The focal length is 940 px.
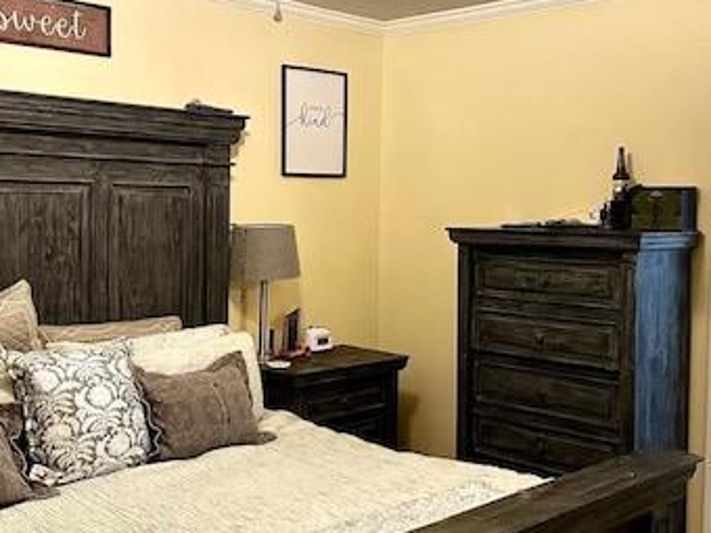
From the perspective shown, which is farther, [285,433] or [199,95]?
[199,95]

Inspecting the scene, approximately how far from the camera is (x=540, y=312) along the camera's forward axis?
147 inches

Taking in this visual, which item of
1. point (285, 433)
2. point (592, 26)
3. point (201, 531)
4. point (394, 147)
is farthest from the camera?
point (394, 147)

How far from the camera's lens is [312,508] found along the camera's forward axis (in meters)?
2.47

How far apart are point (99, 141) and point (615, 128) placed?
211 centimetres

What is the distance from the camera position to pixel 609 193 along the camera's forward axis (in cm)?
395

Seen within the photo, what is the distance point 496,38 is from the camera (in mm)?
4327

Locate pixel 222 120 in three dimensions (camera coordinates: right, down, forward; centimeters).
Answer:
(-56, -62, 399)

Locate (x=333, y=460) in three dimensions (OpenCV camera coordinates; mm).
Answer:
(-68, 607, 2923)

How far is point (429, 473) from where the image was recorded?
9.17 feet

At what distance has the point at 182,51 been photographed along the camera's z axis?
13.0 feet

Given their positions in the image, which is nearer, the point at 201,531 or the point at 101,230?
the point at 201,531

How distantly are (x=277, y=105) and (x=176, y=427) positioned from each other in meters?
1.90

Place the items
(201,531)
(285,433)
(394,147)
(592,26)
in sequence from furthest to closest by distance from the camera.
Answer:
(394,147), (592,26), (285,433), (201,531)

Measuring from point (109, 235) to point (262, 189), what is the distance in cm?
85

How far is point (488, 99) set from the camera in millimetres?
4370

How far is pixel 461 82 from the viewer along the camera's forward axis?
4.48m

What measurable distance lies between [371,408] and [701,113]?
1886 mm

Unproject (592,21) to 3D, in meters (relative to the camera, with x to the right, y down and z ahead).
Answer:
(1.01, -1.04, 3.98)

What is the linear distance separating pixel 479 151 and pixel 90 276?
1884 mm

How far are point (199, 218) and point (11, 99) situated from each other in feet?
2.99

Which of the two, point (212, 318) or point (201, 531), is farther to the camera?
point (212, 318)

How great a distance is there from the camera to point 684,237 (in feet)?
11.8
